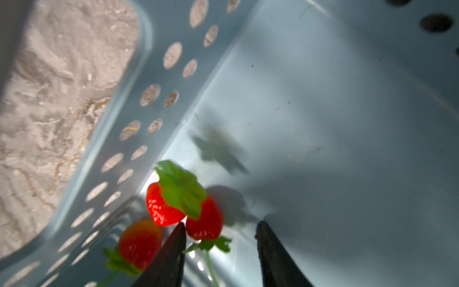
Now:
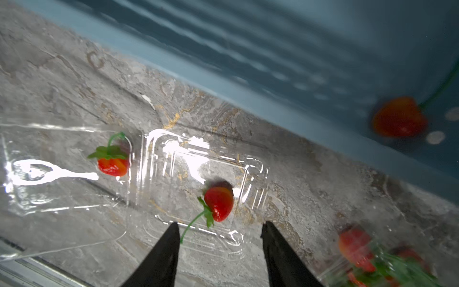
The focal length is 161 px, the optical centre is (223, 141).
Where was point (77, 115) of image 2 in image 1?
out of view
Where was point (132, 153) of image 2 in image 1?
out of view
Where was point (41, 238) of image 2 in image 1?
out of view
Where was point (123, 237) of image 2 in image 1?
out of view
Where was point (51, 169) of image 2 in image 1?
out of view
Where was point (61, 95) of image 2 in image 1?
out of view
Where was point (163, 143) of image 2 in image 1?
out of view
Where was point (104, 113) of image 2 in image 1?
out of view
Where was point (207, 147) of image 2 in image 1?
out of view
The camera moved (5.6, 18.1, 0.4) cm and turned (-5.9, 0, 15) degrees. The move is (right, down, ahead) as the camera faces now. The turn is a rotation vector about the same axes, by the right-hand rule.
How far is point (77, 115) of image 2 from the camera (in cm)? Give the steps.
In image 1: out of view, so can't triangulate
Estimated depth ≈ 14.3 cm
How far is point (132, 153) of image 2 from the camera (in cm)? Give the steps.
In image 1: out of view, so can't triangulate
Estimated depth ≈ 14.7 cm
